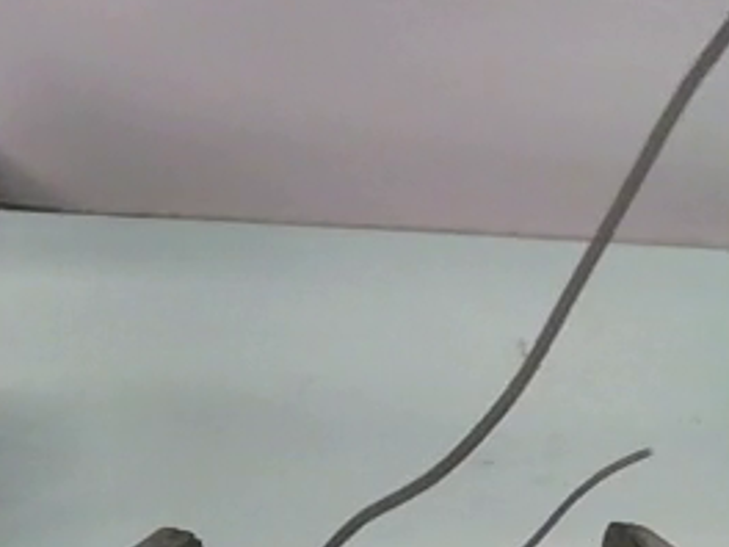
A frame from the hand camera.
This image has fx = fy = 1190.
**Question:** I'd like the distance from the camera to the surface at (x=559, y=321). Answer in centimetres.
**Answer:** It's about 65.5 cm away.

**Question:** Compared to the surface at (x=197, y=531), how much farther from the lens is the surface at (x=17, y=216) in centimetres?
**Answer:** Roughly 13.3 cm farther from the camera.

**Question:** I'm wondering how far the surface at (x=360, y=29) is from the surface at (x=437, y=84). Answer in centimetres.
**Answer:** I'd say 6.0 cm.

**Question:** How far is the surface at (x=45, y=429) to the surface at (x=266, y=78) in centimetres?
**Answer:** approx 25.1 cm

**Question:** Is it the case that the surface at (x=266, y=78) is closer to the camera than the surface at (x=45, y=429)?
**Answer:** no

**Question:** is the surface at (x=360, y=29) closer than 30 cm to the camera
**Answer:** no

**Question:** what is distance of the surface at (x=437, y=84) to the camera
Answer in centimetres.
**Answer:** I'd estimate 70.7 cm.

